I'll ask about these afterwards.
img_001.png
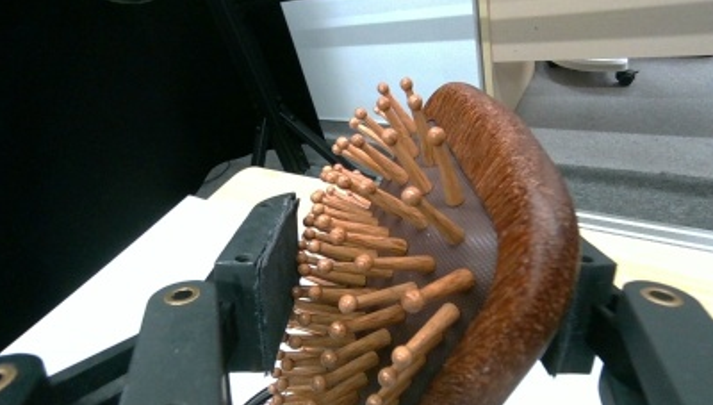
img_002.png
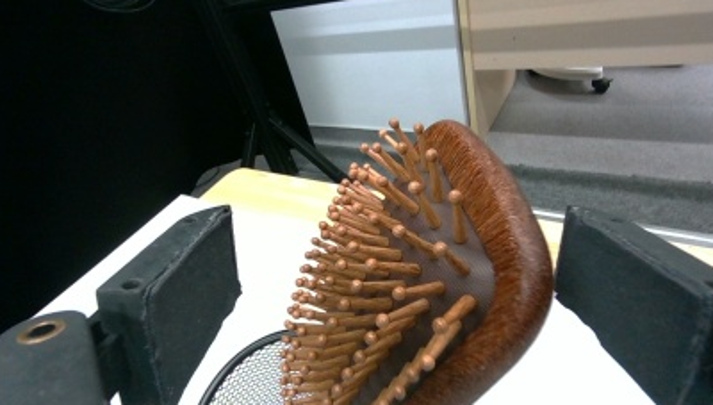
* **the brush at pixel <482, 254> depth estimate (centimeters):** 9.2
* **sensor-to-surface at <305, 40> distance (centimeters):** 153.1
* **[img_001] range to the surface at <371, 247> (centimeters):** 9.9
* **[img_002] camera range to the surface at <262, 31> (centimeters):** 131.5
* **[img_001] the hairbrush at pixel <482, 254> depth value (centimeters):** 8.3
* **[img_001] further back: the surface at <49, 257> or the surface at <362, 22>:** surface at <362, 22>
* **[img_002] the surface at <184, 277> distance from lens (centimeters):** 7.6
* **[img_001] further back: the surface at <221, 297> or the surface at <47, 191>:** surface at <47, 191>
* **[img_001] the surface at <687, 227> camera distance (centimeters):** 99.6
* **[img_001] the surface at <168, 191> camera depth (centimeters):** 138.5
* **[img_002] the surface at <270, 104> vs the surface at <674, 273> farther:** surface at <270, 104>
